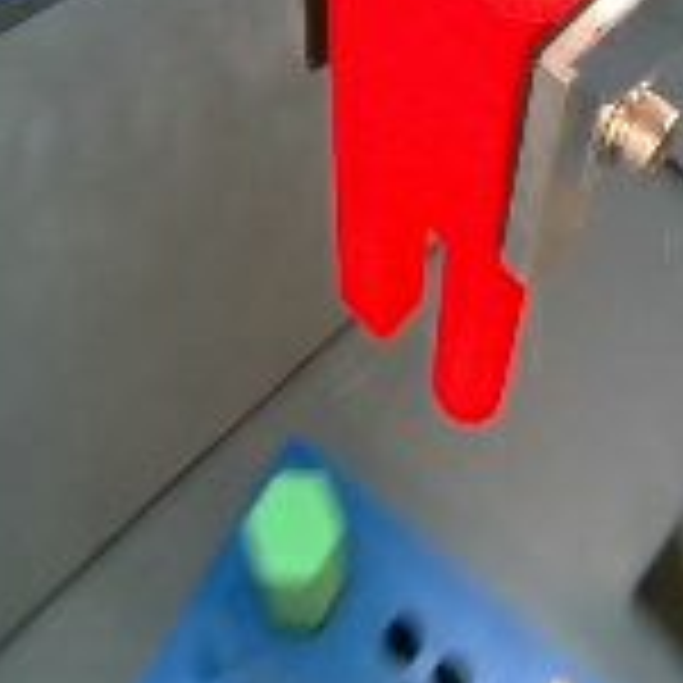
Query: How far off is the spot at column 138, row 321 from whoever took this picture? Report lengths in cm. Tell me briefly.
Result: 41 centimetres, roughly.
Query: So how far away from us is the spot at column 498, row 575 in this picture? Report lengths in cm. Tell me briefly.
Result: Around 41 centimetres.
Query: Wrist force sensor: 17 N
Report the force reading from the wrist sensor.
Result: 17 N
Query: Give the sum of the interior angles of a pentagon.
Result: The interior angles of a pentagon add up to 540 degrees.
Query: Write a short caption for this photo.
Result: Gripper above a green hexagonal peg
Query: Depth of the spot at column 6, row 548 from the viewer? Report lengths in cm. Tell me briefly.
Result: Close to 39 centimetres.
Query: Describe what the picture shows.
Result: Bright red gripper fingers hang over a grey surface, near a blue board with dark holes and a green hexagonal peg standing on it.
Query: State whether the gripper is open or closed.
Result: Slightly open, with a narrow gap
